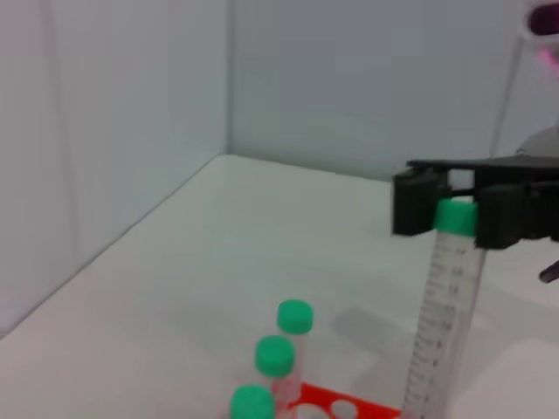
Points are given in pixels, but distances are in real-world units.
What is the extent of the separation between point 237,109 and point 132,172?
270mm

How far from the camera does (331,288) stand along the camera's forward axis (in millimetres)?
528

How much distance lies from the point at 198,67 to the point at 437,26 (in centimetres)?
30.5

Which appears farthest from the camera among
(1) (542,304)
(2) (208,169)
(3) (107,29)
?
(2) (208,169)

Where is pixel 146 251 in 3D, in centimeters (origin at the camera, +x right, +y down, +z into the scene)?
(-13.2, 4.2, 55.4)

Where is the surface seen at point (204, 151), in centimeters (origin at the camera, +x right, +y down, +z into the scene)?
(-9.7, -8.5, 74.8)

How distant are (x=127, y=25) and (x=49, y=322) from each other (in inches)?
10.92

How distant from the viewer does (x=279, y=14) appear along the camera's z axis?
2.367ft

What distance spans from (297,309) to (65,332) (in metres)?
0.231

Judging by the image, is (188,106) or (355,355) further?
(188,106)

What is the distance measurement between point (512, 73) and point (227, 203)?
0.395 m

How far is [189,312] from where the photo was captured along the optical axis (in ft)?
1.558

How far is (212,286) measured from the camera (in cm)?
51.1

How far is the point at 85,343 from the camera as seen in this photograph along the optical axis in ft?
1.406

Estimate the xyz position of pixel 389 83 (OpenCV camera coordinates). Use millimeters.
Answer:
(157, -174, 723)

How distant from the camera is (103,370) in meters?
0.406

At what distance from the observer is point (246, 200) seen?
682 millimetres

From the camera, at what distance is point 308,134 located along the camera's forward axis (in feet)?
2.579

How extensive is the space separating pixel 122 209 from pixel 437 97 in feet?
1.422

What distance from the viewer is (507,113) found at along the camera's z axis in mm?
702

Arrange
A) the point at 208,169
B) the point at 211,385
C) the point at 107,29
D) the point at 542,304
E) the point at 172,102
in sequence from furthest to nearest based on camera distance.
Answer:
the point at 208,169 > the point at 172,102 > the point at 542,304 > the point at 107,29 > the point at 211,385

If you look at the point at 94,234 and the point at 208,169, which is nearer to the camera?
the point at 94,234

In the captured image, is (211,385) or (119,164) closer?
(211,385)
